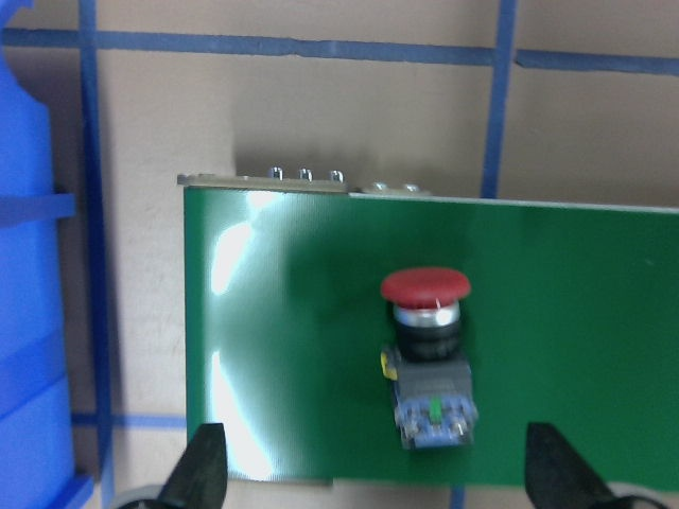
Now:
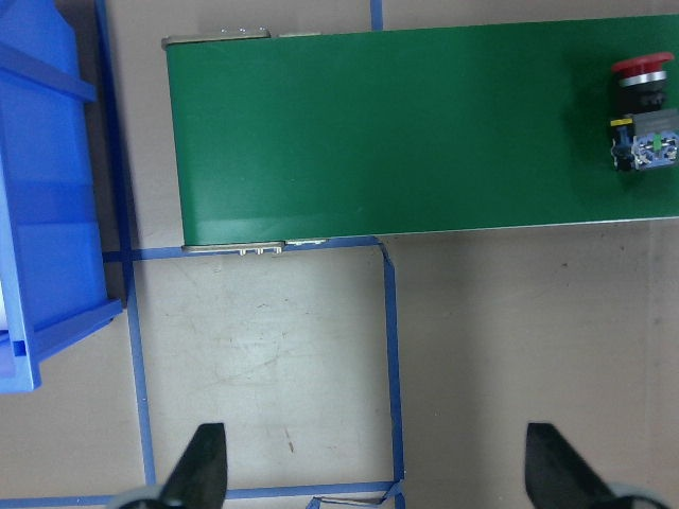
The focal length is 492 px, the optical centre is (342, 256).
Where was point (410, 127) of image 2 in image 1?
[539, 343]
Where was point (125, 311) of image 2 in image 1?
[98, 488]
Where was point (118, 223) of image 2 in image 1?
[95, 377]
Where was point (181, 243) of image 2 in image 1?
[181, 412]
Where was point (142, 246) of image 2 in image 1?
[127, 410]
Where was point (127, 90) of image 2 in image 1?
[121, 202]
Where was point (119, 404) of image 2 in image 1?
out of view
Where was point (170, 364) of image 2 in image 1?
out of view
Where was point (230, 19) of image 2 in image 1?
[278, 118]
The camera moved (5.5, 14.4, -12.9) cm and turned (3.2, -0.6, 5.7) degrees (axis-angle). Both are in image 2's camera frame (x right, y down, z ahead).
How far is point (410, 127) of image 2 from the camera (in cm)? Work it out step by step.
Same point in image 1: (539, 343)
Lens distortion: small
Without the rotation = (539, 343) rotated by (-3.2, 0.6, -5.7) degrees = (556, 351)
Parallax in y = 351 - 127 = 224 px
Pixels from centre = 351 - 256 = 95 px
Depth = (focal length * move down - pixels from centre * move ahead) / parallax = (492 * 14.4 - 95 * (-12.9)) / 224 = (7084.8 - (-1225.5)) / 224 = 8310.3 / 224 = 37.1 cm
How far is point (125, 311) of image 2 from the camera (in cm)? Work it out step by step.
Same point in image 1: (98, 488)
Lens distortion: small
Without the rotation = (98, 488) rotated by (-3.2, 0.6, -5.7) degrees = (123, 545)
Parallax in y = 545 - 311 = 234 px
Pixels from centre = 545 - 256 = 289 px
Depth = (focal length * move down - pixels from centre * move ahead) / parallax = (492 * 14.4 - 289 * (-12.9)) / 234 = (7084.8 - (-3728.1)) / 234 = 10812.9 / 234 = 46.2 cm
